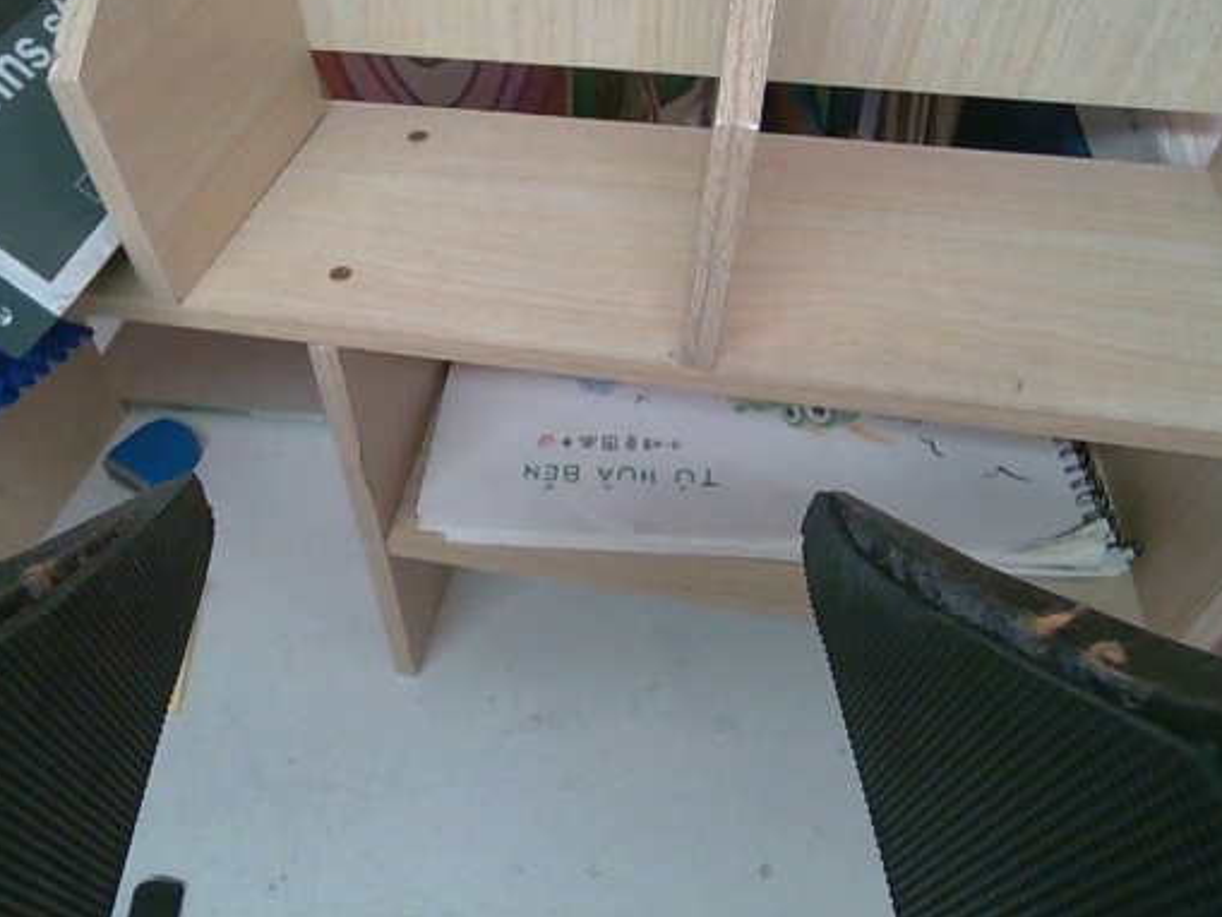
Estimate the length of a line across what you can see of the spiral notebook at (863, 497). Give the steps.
True size ≈ 28.7 cm
Opposite edges: (431, 450), (1118, 526)
Size in the image = √((1118 − 431)² + (526 − 450)²) = 691 px
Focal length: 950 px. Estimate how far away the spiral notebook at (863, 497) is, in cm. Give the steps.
Depth = focal length × true size / size in the image = 950 × 28.7 / 691 = 39.5 cm
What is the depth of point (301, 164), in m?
0.398
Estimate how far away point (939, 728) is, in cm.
10.3
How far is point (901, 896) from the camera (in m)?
0.113
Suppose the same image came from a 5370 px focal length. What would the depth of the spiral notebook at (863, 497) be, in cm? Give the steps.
Depth = focal length × true size / size in the image = 5370 × 28.7 / 691 = 223.0 cm
